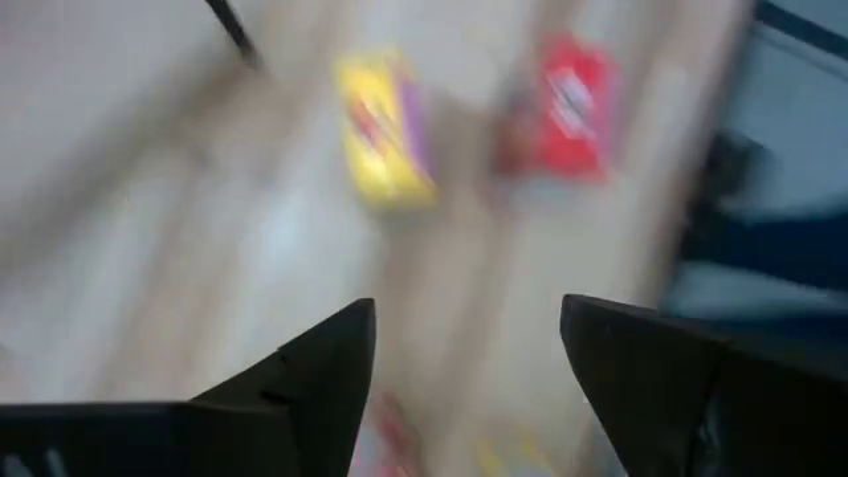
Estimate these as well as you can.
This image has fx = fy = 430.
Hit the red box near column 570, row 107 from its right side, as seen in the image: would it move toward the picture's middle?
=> Yes
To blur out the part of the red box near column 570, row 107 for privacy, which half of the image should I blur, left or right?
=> Right
